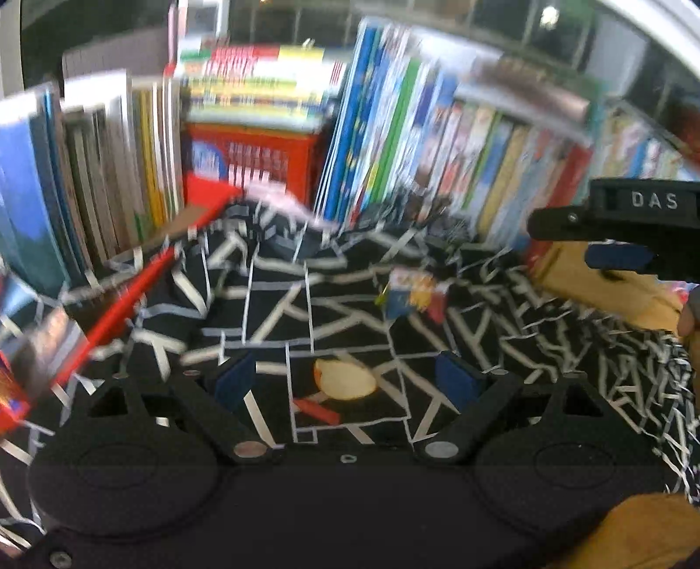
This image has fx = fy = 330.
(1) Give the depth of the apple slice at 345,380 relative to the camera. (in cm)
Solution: 31 cm.
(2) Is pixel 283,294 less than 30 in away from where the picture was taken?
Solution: Yes.
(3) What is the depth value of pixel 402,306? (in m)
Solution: 0.36 m.
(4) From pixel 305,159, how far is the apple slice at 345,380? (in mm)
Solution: 281 mm.
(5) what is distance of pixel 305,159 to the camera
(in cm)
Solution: 41 cm.
